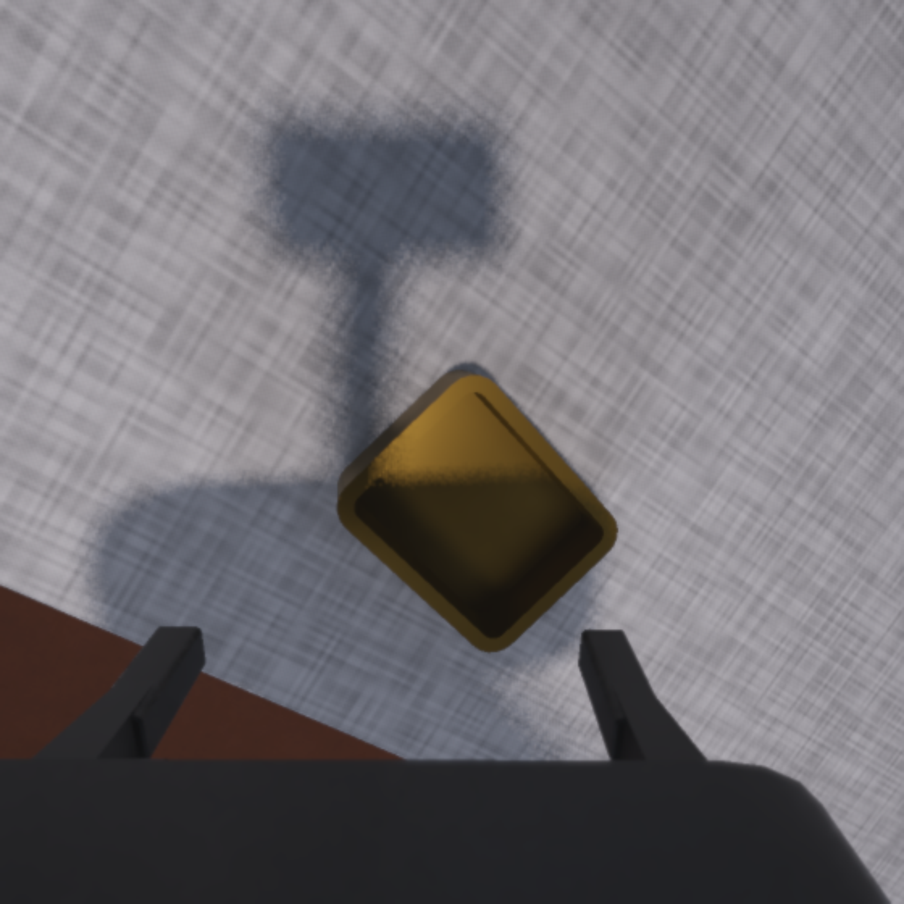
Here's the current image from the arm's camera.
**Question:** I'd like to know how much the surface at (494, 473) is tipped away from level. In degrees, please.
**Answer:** 0 deg

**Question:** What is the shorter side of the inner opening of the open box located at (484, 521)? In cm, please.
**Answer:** 4.9 cm

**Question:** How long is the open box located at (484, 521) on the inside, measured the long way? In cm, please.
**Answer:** 6.3 cm

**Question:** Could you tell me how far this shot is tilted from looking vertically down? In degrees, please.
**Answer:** 16 deg

